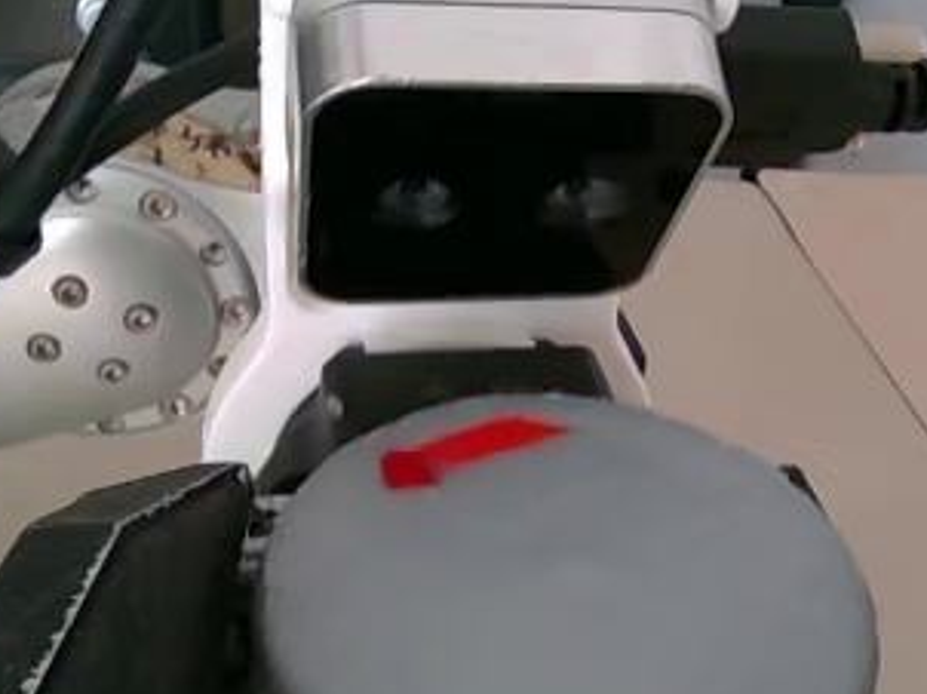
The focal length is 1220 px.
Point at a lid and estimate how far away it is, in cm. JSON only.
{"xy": [560, 609], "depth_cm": 8.6}
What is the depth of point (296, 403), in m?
0.15
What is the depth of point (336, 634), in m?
0.09
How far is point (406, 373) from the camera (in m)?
0.14
